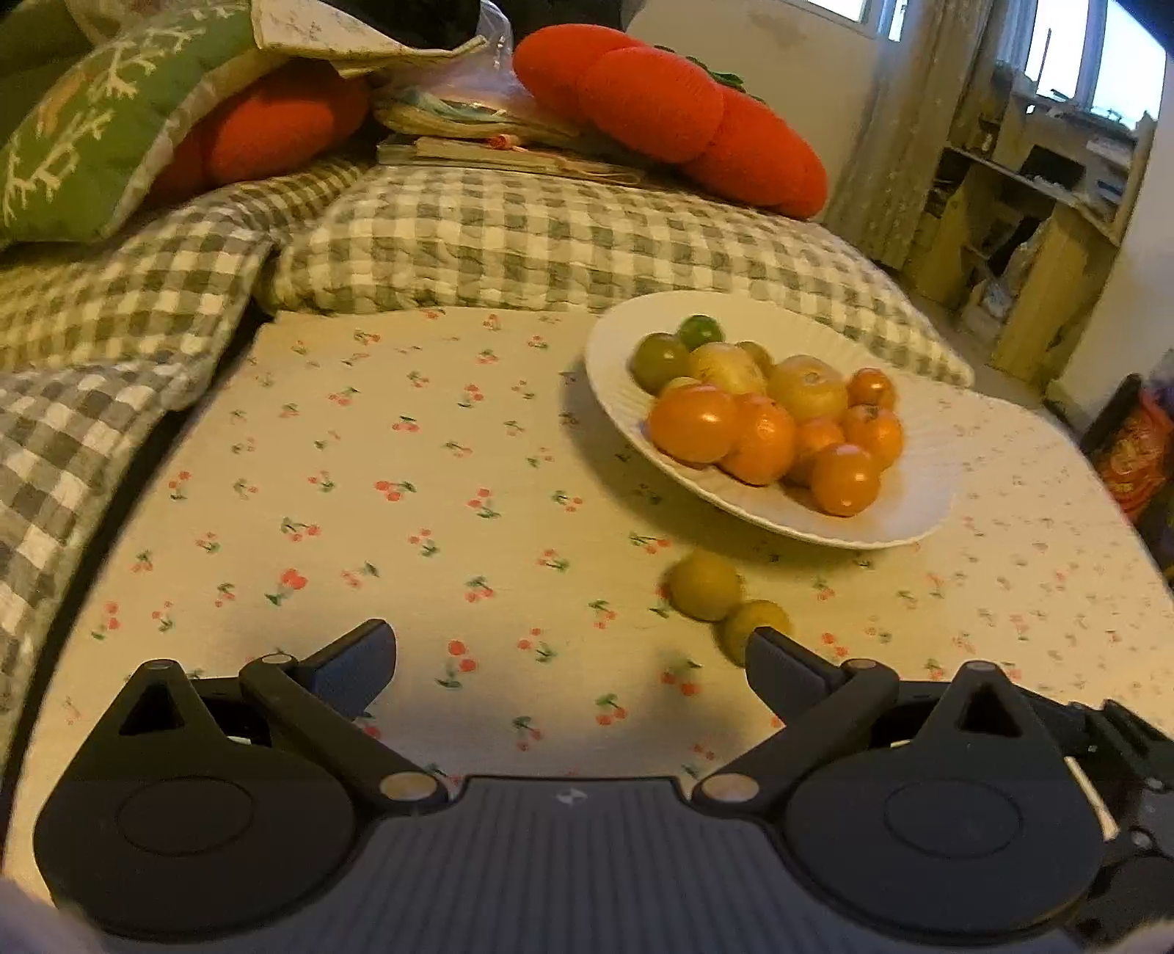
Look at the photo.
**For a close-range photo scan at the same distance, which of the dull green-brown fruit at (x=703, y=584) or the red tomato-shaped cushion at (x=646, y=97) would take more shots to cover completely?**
the red tomato-shaped cushion

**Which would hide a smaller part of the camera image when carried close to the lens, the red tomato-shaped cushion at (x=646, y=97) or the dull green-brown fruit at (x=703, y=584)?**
the dull green-brown fruit

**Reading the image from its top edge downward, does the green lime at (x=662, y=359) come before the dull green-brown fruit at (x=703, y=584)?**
yes

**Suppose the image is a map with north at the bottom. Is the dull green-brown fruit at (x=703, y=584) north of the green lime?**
yes

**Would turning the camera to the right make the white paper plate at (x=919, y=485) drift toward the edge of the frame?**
no

